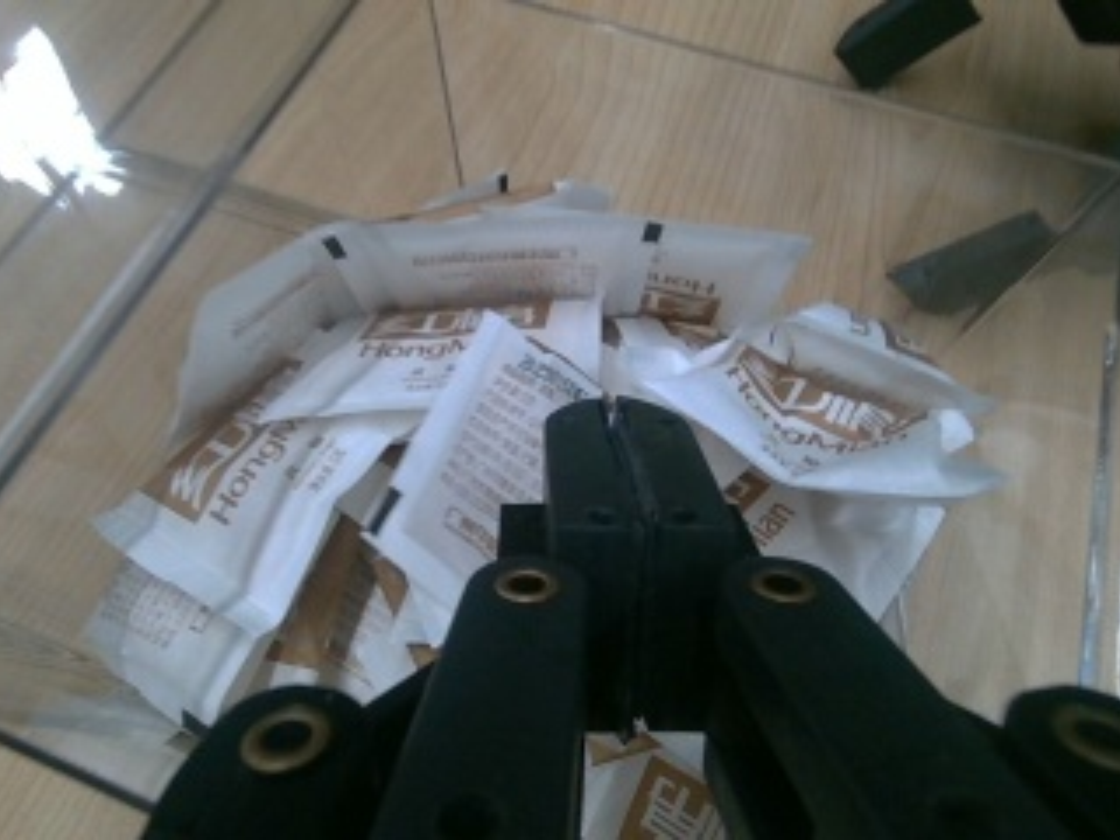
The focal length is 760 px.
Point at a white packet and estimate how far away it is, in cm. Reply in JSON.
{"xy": [474, 460], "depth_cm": 14.2}
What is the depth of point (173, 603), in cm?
14.9
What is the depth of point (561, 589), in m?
0.072
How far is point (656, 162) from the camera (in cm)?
16.5
